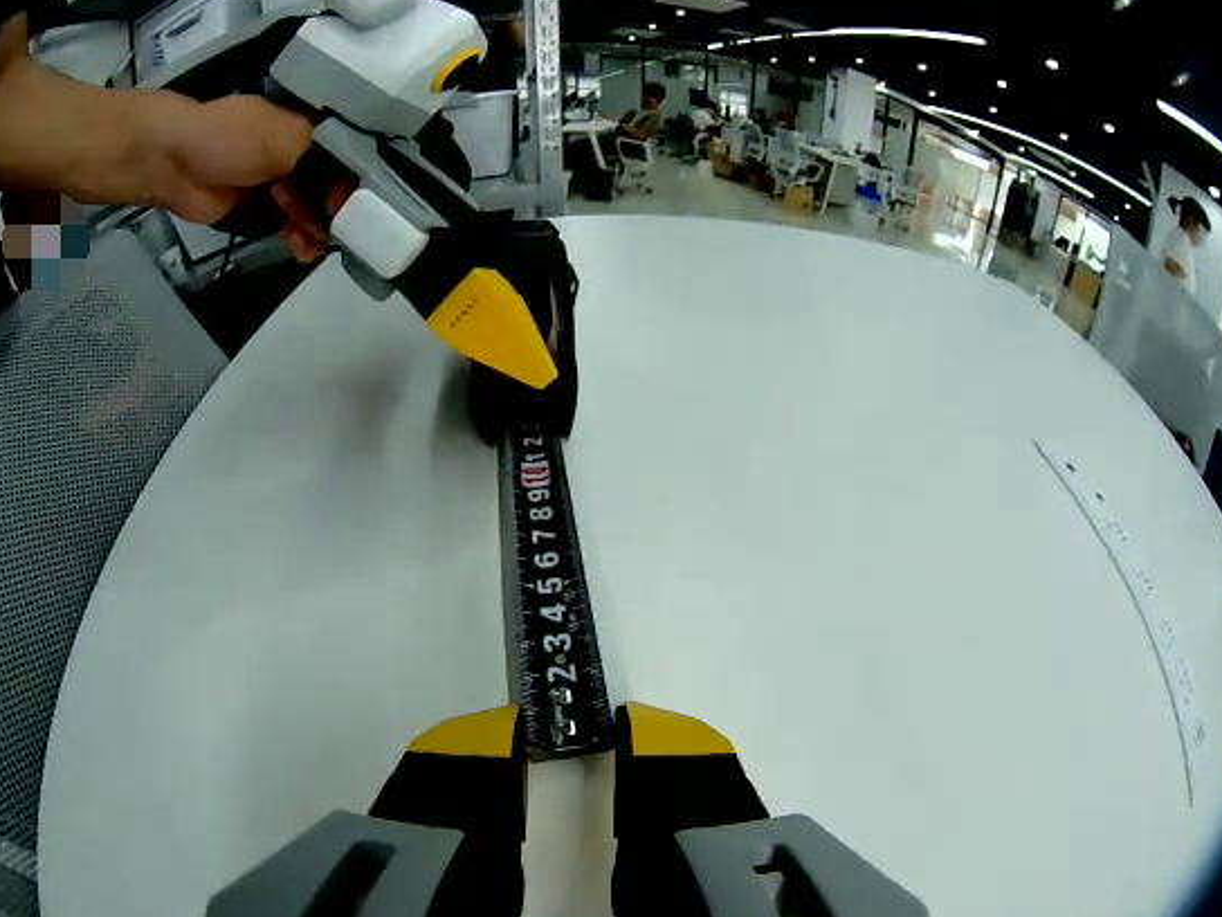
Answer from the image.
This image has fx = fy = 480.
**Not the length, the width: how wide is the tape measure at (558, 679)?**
Probably around 2.4 centimetres.

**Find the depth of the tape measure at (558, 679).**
I'd estimate 11.5 centimetres.

